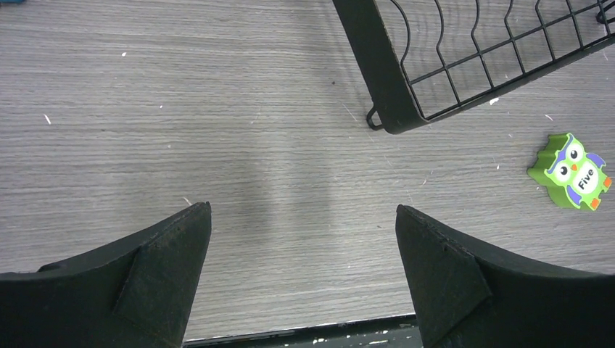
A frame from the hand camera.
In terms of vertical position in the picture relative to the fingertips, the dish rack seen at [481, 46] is further up.
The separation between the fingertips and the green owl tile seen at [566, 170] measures 28cm.
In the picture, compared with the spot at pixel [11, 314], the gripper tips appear higher.
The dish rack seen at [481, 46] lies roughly 26cm from the fingertips.
